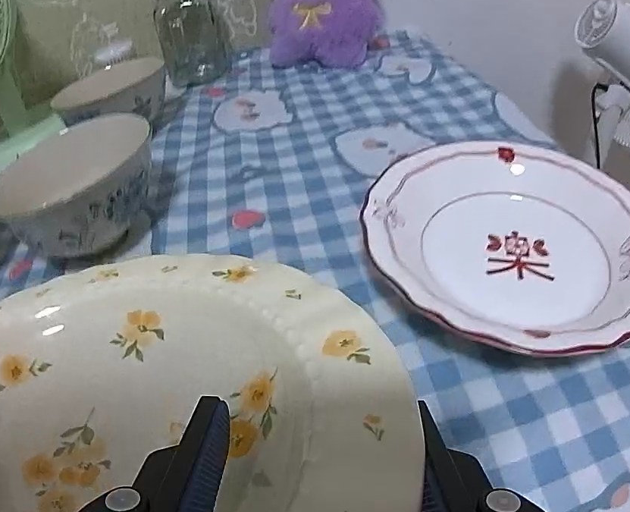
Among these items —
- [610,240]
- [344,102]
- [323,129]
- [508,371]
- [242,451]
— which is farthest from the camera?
[344,102]

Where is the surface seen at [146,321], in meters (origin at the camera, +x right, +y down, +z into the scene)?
(-0.067, 0.025, 0.177)

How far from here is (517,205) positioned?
281 mm

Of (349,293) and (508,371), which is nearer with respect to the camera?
(508,371)

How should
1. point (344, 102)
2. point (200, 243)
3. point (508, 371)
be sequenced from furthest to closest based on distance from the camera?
point (344, 102) → point (200, 243) → point (508, 371)

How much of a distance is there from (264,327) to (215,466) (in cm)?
5.8

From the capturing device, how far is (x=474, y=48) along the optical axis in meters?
0.651

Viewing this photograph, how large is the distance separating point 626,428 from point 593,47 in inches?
21.30

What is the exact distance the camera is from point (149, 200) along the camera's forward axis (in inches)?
13.58

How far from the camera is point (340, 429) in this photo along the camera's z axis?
101 millimetres

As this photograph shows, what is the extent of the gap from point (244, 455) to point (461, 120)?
0.352 metres

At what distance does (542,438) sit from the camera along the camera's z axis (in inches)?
6.79

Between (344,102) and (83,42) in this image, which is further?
(83,42)

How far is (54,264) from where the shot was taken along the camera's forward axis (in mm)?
306

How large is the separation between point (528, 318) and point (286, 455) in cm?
16.0

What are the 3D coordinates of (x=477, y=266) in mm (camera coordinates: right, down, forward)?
(90, 5, 246)

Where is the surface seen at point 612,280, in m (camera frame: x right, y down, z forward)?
(0.164, 0.010, 0.219)

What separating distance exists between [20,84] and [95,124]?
0.387 meters

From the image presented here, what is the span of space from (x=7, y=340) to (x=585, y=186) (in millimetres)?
329

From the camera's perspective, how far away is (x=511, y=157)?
0.288m

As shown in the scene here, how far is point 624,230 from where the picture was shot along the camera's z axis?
0.232 meters

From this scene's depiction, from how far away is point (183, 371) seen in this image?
16.2 centimetres

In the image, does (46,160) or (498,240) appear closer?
(498,240)
